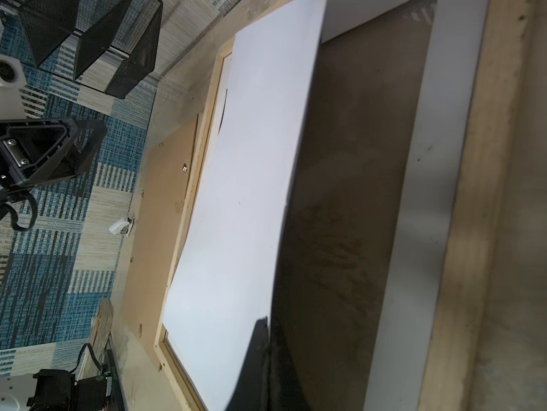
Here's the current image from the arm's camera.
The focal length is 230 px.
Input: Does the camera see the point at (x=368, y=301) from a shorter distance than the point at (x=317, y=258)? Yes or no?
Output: Yes
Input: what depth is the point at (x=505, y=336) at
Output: 4.2 inches
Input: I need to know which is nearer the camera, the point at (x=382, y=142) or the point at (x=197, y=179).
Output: The point at (x=382, y=142)
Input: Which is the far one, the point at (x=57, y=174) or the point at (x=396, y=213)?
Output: The point at (x=57, y=174)
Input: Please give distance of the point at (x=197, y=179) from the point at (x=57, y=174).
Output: 6.7 inches
